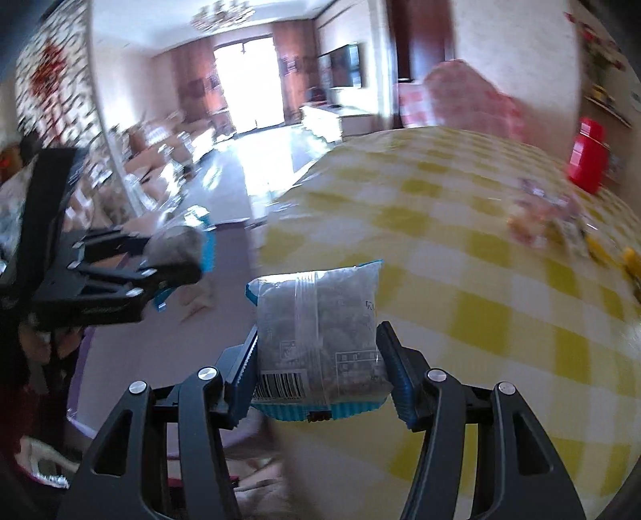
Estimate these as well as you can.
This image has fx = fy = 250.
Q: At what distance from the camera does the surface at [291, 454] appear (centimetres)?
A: 12.0
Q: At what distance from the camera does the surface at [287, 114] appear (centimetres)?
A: 440.2
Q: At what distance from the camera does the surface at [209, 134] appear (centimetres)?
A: 366.7
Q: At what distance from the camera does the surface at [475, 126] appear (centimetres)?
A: 93.0
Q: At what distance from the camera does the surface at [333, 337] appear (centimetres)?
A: 9.4
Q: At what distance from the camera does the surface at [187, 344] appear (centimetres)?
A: 29.2
